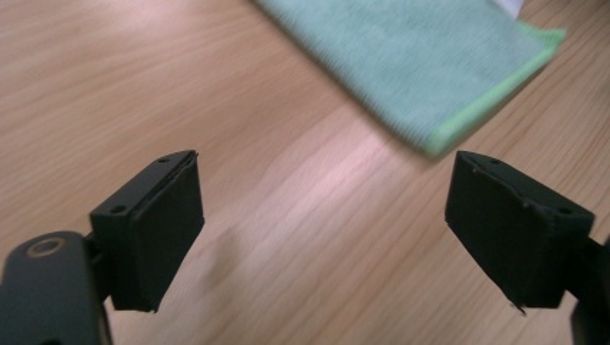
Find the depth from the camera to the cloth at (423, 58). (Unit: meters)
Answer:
0.177 meters
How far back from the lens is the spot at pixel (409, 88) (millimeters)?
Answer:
167 millimeters
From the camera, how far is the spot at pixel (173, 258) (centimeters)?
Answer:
7.9 centimeters
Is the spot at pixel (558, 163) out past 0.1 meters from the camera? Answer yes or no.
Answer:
yes
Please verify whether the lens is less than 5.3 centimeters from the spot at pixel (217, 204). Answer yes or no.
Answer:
no
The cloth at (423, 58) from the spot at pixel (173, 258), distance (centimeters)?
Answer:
16.6 centimeters
